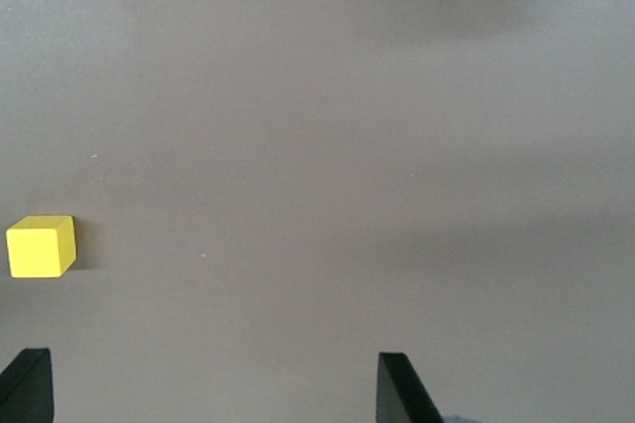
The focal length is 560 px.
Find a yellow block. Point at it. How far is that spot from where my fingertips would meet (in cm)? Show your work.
Where the fingertips would meet: at (220, 366), depth ≈ 16.4 cm
Yellow block: at (42, 240), depth ≈ 52.6 cm
Forward = object depth - fingertip depth = 52.6 - 16.4 = 36.2 cm
Right of the fingertips ≈ -19.4 cm
Down from the fingertips ≈ 1.2 cm
Distance = √(forward² + right² + down²) = √(36.2² + (-19.4)² + 1.2²) = 41.1 cm
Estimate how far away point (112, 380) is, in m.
0.609
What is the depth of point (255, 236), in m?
0.576
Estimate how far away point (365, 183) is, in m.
0.565
